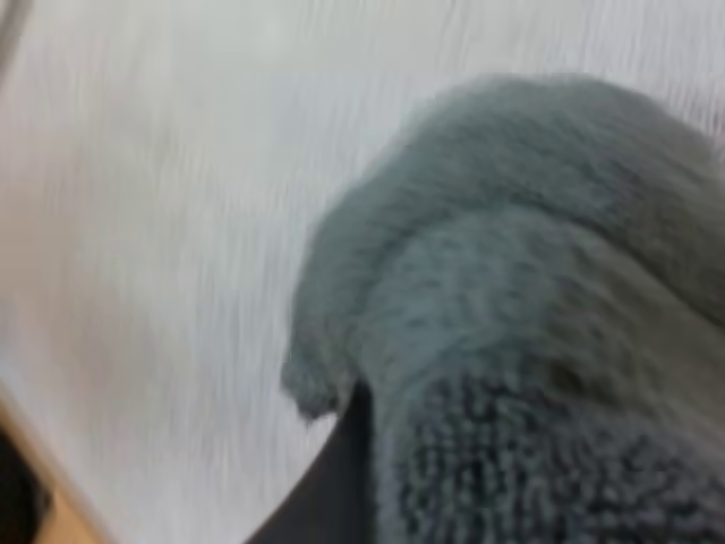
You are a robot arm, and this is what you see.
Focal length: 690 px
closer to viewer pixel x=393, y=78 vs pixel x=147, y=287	pixel x=393, y=78
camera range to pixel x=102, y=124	40 cm
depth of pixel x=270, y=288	33 cm
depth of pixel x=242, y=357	34 cm
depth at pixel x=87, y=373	40 cm
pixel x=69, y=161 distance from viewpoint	42 cm
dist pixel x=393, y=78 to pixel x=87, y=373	24 cm
